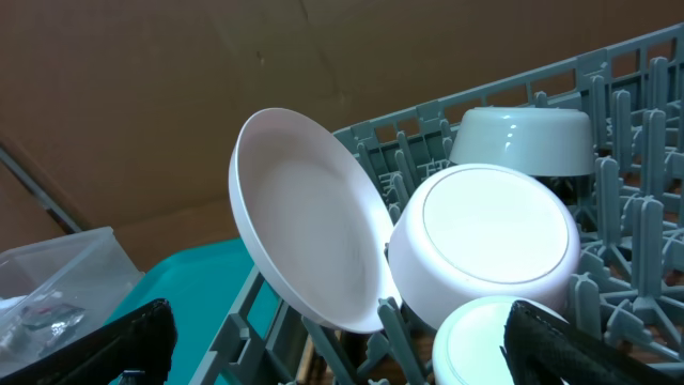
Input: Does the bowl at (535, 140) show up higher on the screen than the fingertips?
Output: yes
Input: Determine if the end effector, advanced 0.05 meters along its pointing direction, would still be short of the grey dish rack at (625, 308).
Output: yes
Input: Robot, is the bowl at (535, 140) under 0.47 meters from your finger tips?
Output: yes
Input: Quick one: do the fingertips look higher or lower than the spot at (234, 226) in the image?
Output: lower
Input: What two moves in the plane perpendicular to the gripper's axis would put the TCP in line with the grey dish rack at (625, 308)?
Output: right by 0.183 meters; down by 0.089 meters
